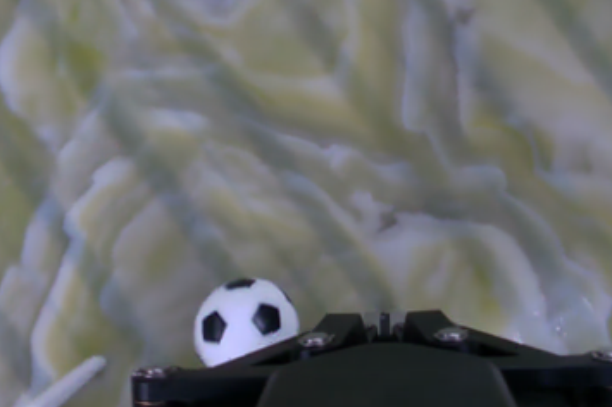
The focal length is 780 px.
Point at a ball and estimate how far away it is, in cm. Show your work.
Location: (247, 319)
Endpoints: (195, 334), (289, 298)
Size in pixels = √((289 − 195)² + (334 − 298)²) = 101 px
True size ≈ 3.3 cm
Depth = focal length × true size / size in pixels = 780 × 3.3 / 101 = 25.5 cm
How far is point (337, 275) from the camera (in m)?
0.290
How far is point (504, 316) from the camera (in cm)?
29.0
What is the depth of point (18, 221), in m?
0.291
